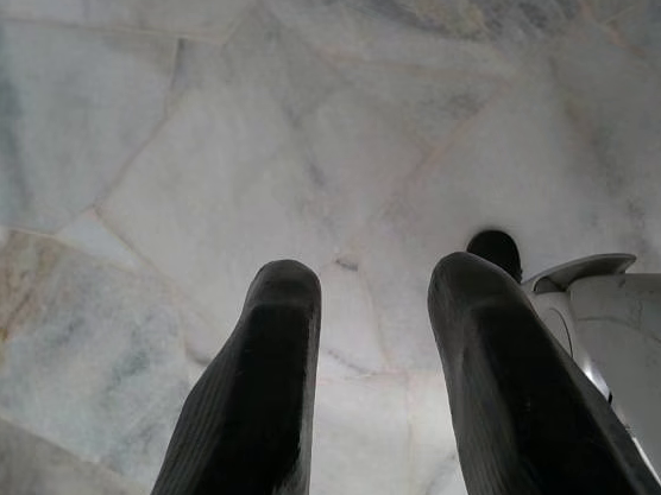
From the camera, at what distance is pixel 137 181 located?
2.342 ft

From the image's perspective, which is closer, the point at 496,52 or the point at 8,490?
the point at 496,52

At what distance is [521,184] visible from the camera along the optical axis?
0.612m

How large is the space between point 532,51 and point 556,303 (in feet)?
1.314

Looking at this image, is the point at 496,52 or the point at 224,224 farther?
the point at 224,224

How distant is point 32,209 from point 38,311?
0.518ft

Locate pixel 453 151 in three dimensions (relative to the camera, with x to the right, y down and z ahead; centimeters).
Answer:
(16.0, -12.6, 62.6)

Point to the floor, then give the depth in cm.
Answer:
(199, 122), 69.2 cm

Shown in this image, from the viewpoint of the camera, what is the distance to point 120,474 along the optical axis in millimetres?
746

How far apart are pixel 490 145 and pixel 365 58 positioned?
200mm

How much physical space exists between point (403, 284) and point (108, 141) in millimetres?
477

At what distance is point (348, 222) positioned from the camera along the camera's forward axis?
0.662m

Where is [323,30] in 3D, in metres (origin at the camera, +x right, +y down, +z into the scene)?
(-0.009, -0.292, 0.647)

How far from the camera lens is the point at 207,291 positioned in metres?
0.714

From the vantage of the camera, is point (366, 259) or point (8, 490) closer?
point (366, 259)

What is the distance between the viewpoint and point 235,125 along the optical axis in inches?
26.85

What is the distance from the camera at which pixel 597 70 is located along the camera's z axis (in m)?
0.586

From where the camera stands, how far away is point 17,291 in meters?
0.758
